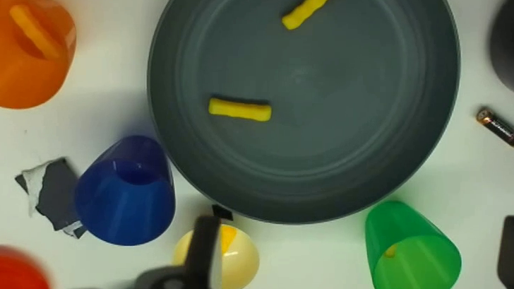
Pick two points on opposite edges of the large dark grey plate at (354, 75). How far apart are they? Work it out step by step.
True size ≈ 24.9 cm
Opposite edges: (160, 137), (447, 5)
Size in the image = √((447 − 160)² + (137 − 5)²) = 316 px
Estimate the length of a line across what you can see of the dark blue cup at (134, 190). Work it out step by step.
True size ≈ 7.8 cm
Opposite edges: (75, 201), (172, 184)
Size in the image = √((172 − 75)² + (201 − 184)²) = 98 px
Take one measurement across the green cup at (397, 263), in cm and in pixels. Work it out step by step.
True size ≈ 7.8 cm
Opposite edges: (375, 287), (433, 225)
Size in the image = √((433 − 375)² + (287 − 225)²) = 85 px
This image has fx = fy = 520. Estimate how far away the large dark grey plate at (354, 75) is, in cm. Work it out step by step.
Distance = focal length × true size / size in the image = 520 × 24.9 / 316 = 41.0 cm
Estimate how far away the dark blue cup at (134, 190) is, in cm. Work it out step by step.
Distance = focal length × true size / size in the image = 520 × 7.8 / 98 = 41.4 cm
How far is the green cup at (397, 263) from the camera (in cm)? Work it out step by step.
Distance = focal length × true size / size in the image = 520 × 7.8 / 85 = 47.7 cm
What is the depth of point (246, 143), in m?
0.468
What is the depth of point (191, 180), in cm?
44.8
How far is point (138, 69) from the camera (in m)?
0.439
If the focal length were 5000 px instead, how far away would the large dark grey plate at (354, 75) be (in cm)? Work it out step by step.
Distance = focal length × true size / size in the image = 5000 × 24.9 / 316 = 394.0 cm
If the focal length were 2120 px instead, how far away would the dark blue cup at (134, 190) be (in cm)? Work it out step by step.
Distance = focal length × true size / size in the image = 2120 × 7.8 / 98 = 168.7 cm
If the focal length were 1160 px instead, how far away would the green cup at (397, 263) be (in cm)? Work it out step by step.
Distance = focal length × true size / size in the image = 1160 × 7.8 / 85 = 106.4 cm
